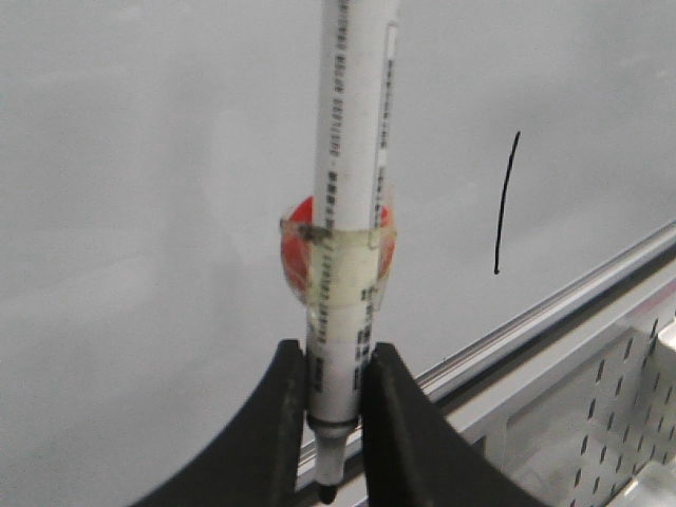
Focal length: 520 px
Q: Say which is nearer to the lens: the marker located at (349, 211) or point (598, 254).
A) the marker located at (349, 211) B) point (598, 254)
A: A
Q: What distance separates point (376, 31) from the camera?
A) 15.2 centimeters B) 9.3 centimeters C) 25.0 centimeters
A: B
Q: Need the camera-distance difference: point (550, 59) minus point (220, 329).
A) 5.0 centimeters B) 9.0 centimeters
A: A
